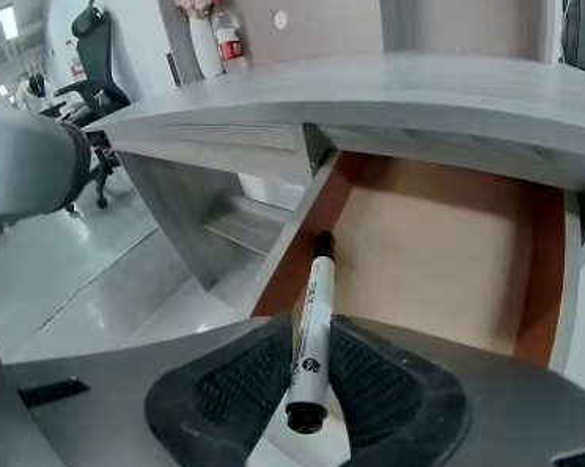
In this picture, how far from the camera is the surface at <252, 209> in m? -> Roughly 0.843 m.
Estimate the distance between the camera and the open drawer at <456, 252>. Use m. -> Roughly 0.165 m.
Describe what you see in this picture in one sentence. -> A gripper with black fingers holds a white marker with black ends over an open, empty-looking drawer in a grey desk, with an office chair in the background.
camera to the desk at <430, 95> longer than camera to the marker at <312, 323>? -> No.
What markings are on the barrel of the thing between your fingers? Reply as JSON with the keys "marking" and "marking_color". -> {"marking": "printed text and a small logo", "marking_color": "black"}
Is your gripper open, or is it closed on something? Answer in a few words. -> Closed on something.
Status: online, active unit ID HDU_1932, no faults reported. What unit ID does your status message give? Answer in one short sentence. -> The unit ID is HDU_1932.
